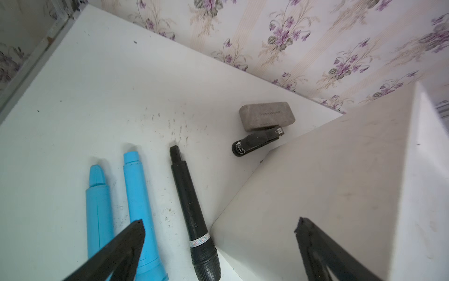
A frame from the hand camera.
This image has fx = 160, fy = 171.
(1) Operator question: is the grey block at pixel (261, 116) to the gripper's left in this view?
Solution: Nope.
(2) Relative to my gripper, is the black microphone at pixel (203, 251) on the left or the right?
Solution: Left.
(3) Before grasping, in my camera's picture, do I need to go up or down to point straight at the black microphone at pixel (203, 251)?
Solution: Down.
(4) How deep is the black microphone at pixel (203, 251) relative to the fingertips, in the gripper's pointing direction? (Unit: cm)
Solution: 9.5cm.
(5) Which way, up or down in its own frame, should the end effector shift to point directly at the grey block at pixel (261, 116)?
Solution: Down.
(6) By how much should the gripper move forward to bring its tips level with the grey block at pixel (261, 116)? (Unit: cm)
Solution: 33.5cm.
